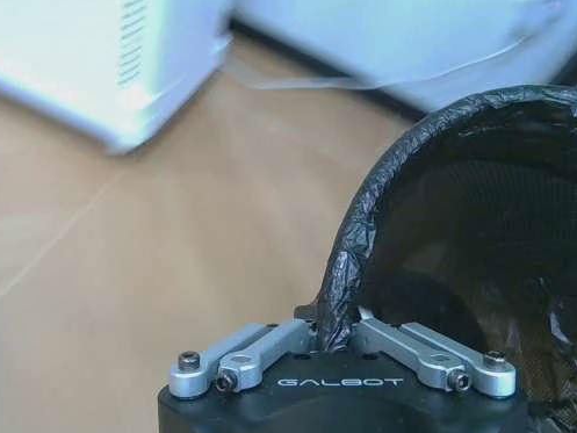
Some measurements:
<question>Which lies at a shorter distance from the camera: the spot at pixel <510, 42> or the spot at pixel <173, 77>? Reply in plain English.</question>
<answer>The closer one is the spot at pixel <173, 77>.</answer>
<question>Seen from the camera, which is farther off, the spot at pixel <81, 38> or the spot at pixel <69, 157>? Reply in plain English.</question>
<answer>It's the spot at pixel <69, 157>.</answer>
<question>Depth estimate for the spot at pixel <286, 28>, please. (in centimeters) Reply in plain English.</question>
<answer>That's 104.5 centimetres.</answer>
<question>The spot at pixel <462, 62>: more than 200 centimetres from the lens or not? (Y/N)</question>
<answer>N.</answer>
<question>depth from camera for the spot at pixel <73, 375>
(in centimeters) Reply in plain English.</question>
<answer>53.1 centimetres from the camera.</answer>
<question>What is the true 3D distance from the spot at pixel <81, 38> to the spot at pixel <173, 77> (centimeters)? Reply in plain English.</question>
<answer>Around 13.1 centimetres.</answer>
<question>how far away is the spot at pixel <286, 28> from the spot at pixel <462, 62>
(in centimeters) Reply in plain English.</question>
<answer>I get 40.2 centimetres.</answer>
